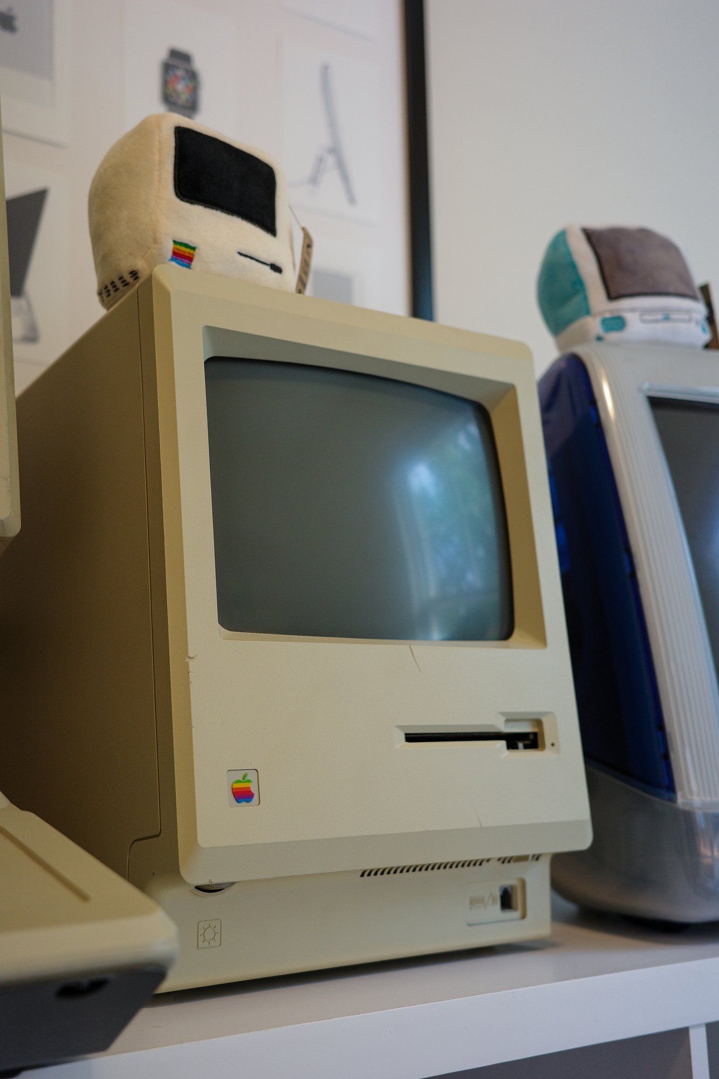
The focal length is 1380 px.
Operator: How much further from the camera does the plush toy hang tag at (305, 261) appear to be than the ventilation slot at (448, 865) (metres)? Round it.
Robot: Approx. 0.12 m.
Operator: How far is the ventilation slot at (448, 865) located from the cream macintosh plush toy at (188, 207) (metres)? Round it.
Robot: Approx. 0.37 m.
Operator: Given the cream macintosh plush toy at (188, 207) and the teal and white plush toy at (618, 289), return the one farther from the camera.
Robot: The teal and white plush toy.
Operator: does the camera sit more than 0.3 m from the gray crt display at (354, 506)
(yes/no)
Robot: Yes.
